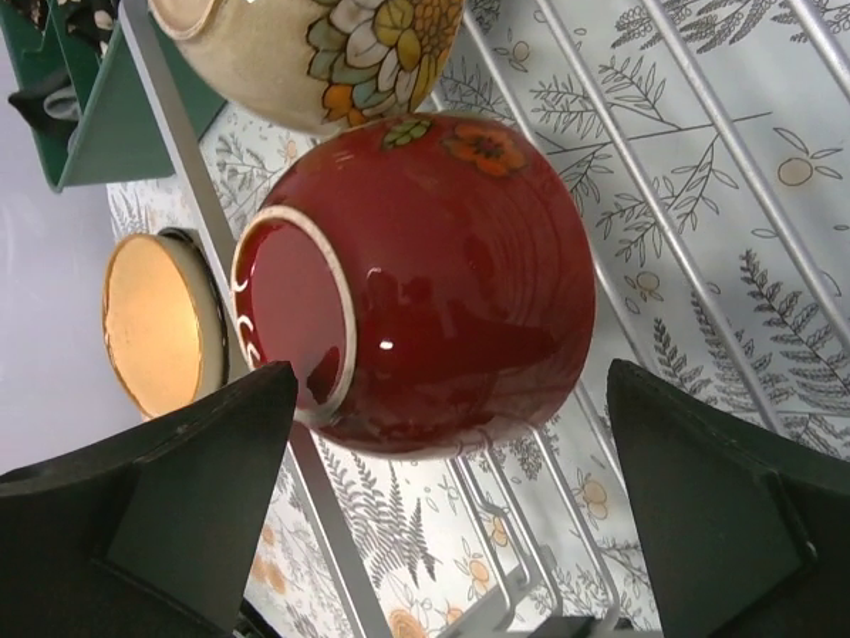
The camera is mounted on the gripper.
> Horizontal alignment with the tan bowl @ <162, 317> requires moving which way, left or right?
left
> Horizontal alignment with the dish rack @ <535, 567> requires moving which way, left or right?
right
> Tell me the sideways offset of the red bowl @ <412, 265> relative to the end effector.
left by 0.9 cm
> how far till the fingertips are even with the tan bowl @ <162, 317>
approx. 11.3 cm
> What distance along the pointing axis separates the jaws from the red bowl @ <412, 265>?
approx. 1.0 cm
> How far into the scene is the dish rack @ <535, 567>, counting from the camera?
approx. 25.5 cm
